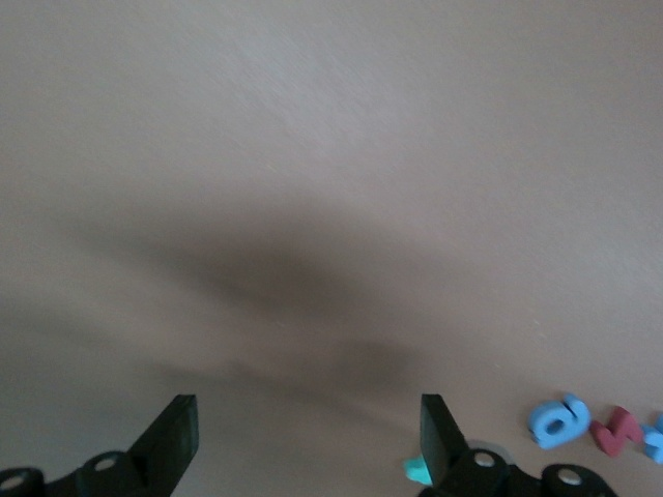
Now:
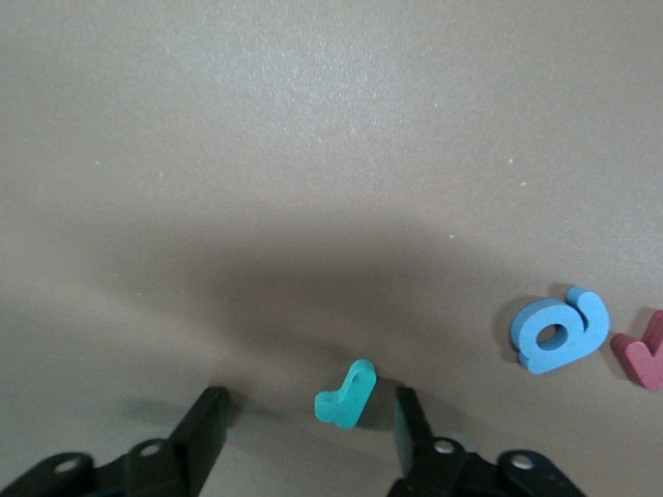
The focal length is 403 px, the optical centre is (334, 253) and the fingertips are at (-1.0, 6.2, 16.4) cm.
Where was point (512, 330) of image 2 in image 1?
[529, 421]
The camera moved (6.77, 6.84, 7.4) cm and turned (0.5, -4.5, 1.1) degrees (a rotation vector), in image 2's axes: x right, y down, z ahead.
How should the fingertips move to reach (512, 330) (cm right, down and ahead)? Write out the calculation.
In image 1: (529, 421)
Lens distortion: small
With the camera's turn undone = (529, 421) rotated by (-0.5, 4.5, -1.1) degrees = (574, 428)
Shift in y = 428 - 330 = 98 px
Pixels from centre = 428 - 253 = 175 px
Depth = (focal length · move down - pixels from centre · move ahead) / shift = (403 · 6.84 - 175 · 7.4) / 98 = (2756.52 - 1295) / 98 = 1461.52 / 98 = 14.9 cm
Right of the camera = (x - centre x) · depth / focal length = (512 - 334) · 14.9 / 403 = 6.6 cm
Down from the camera = (y - centre y) · depth / focal length = (330 - 253) · 14.9 / 403 = 2.8 cm
From the fingertips = (right, down, depth) - fingertips = (6.6, 2.8, 14.9) - (-1.0, 6.2, 16.4) = (7.6, -3.4, -1.5) cm
If I closed now, would that point be between the fingertips? no
